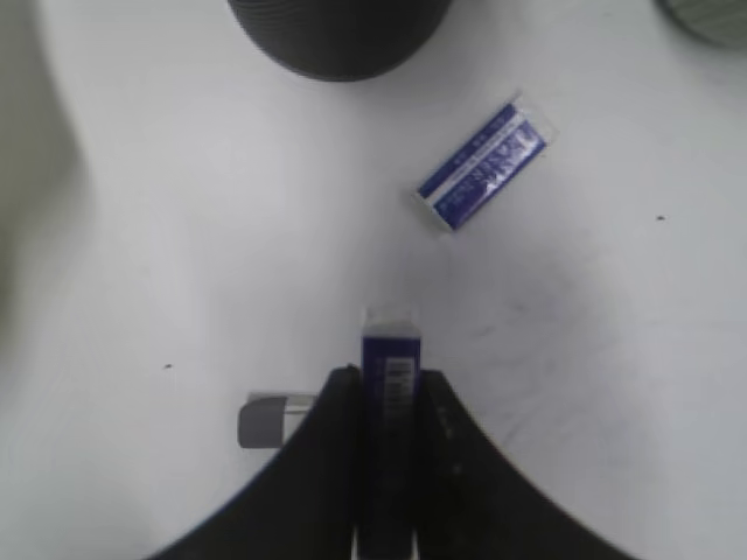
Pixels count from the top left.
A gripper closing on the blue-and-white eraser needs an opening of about 2 centimeters.
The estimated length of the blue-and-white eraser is 5 centimeters.
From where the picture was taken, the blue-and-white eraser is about 19 centimeters away.
